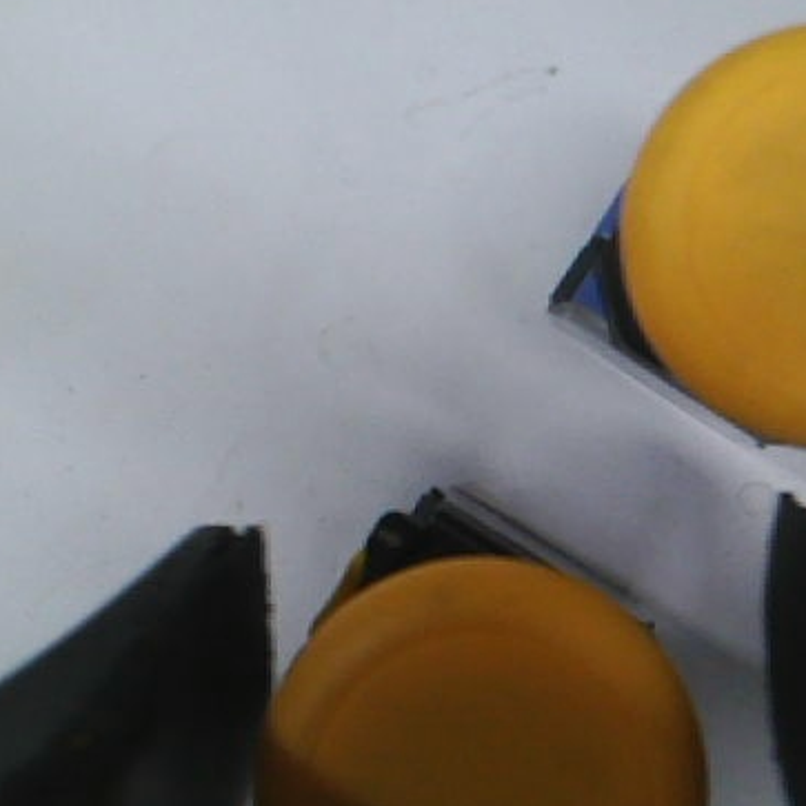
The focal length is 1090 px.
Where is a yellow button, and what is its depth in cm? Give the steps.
Position in the image: (480, 749)
Edge pixels: (267, 739), (700, 739)
Apparent size = 700 - 267 = 433 px
Real size ~ 3.7 cm
Distance = focal length * real size / apparent size = 1090 * 3.7 / 433 = 9.3 cm
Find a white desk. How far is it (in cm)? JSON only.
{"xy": [160, 236], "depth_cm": 17.0}
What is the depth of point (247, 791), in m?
0.109
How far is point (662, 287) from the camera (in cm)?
9.5
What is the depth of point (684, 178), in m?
0.095
